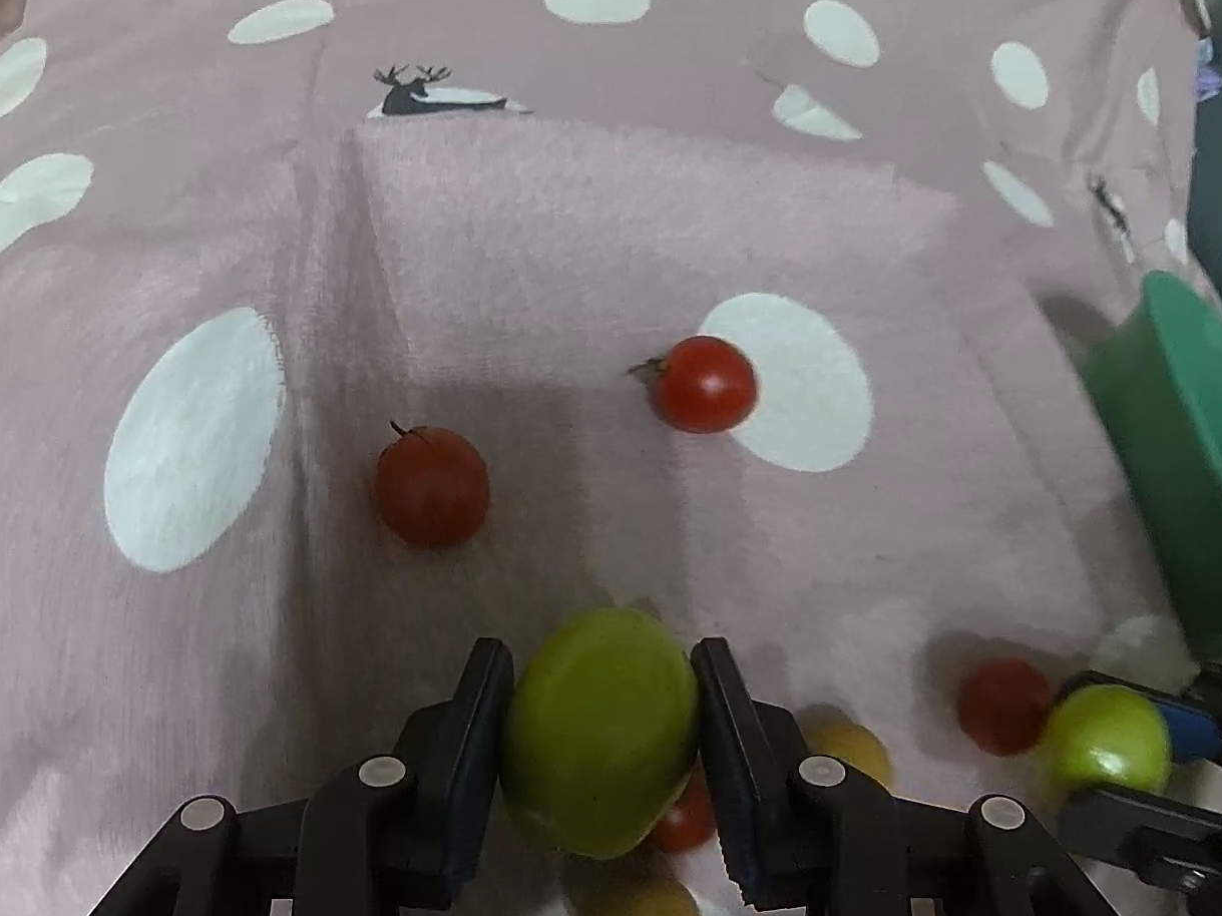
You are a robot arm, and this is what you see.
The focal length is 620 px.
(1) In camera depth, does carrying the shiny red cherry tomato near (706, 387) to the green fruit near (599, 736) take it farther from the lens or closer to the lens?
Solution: closer
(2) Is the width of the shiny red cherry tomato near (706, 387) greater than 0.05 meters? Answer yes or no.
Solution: No.
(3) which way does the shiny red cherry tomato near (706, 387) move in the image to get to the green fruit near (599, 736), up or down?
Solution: down
